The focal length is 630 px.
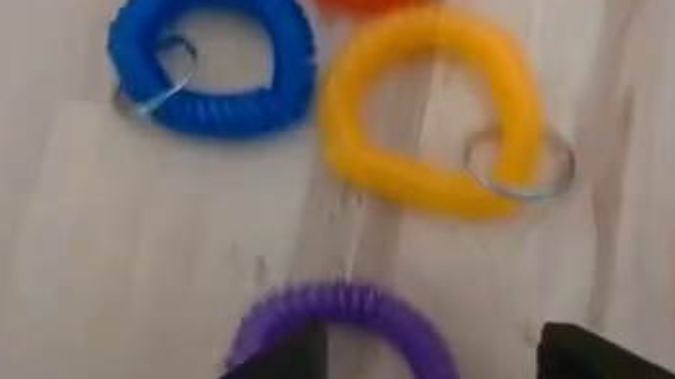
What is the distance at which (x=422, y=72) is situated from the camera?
15.1 centimetres

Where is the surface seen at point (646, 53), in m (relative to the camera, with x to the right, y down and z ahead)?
(0.072, -0.032, 0.143)

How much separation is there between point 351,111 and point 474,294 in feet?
0.165

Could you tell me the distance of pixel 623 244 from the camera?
0.134m

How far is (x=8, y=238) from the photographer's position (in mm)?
162

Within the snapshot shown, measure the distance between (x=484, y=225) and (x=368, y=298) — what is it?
0.103ft

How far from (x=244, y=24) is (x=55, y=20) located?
5.4 centimetres

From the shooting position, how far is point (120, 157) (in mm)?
161

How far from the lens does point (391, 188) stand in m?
0.141

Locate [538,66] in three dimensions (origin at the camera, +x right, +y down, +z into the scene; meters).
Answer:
(0.048, -0.029, 0.147)

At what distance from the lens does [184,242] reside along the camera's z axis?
153mm

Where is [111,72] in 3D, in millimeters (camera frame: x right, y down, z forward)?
(-58, -30, 167)

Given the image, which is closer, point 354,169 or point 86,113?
point 354,169

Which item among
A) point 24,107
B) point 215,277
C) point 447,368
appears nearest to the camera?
point 447,368

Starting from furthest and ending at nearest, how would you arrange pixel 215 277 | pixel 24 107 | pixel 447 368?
pixel 24 107 > pixel 215 277 > pixel 447 368

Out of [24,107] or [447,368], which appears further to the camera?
[24,107]

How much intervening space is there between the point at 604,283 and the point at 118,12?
130 mm

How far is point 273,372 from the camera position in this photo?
0.079m

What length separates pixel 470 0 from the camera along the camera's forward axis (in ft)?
0.505

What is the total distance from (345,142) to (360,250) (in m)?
0.025

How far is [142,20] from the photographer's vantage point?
0.156m

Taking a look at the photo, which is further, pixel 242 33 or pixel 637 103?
pixel 242 33

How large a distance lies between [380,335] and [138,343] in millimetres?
58
